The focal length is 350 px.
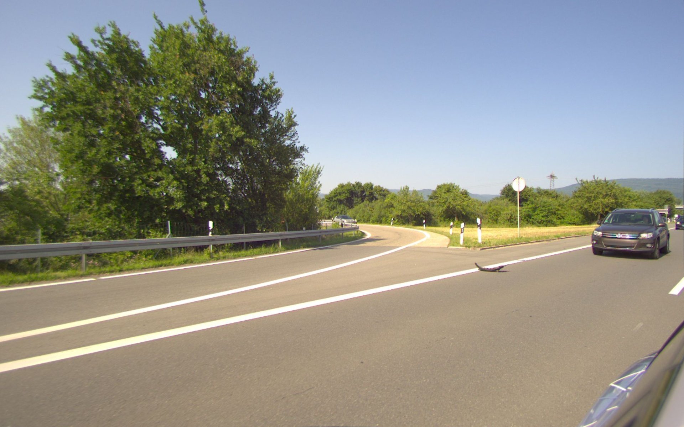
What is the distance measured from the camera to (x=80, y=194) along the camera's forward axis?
12.4 metres

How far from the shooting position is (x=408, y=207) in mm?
59623

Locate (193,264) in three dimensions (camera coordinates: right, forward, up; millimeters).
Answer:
(-4479, 10988, -1660)

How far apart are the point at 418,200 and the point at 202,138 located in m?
49.0

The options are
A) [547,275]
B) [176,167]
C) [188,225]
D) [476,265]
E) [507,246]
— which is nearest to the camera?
[547,275]

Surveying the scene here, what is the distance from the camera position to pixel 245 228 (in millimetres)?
16923

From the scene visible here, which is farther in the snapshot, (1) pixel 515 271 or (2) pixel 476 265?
(2) pixel 476 265

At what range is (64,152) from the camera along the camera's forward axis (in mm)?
11434

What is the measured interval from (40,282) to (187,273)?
3147 millimetres

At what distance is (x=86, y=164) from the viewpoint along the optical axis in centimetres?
1217

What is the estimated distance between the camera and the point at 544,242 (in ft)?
57.2

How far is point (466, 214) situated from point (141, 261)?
5809cm

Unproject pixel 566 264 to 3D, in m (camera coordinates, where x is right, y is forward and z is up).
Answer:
(6.54, 10.07, -1.50)

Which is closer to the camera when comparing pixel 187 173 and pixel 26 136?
pixel 187 173

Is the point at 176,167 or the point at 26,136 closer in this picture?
the point at 176,167

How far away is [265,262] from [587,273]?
28.8 feet

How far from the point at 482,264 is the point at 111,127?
45.5 feet

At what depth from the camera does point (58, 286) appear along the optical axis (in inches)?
298

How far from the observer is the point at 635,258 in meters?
11.4

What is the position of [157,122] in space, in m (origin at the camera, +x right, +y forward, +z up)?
(-7.74, 15.20, 3.59)

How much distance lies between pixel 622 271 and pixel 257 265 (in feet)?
31.7

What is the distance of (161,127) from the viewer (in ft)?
52.0

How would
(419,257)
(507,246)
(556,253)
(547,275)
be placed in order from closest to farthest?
(547,275) → (419,257) → (556,253) → (507,246)
